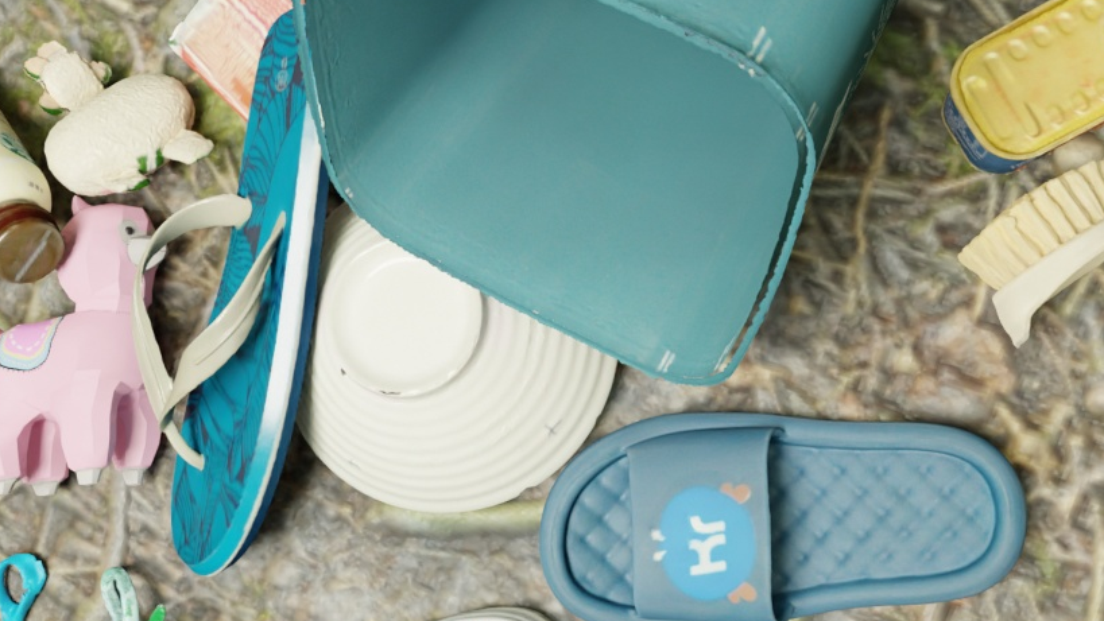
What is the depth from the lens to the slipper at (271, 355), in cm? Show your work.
Edges: (293, 14), (185, 565)
Real span across the view ≈ 27.4 cm
Apparent span = √((293 - 185)² + (565 - 14)²) = 561 px
Focal length ≈ 1240 px
Distance from the camera = focal length · real span / apparent span = 1240 · 27.4 / 561 = 60.6 cm
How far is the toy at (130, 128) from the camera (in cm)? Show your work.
Edges: (44, 144), (214, 146)
Real span across the view ≈ 9.2 cm
Apparent span = √((214 - 44)² + (146 - 144)²) = 170 px
Distance from the camera = focal length · real span / apparent span = 1240 · 9.2 / 170 = 67.1 cm
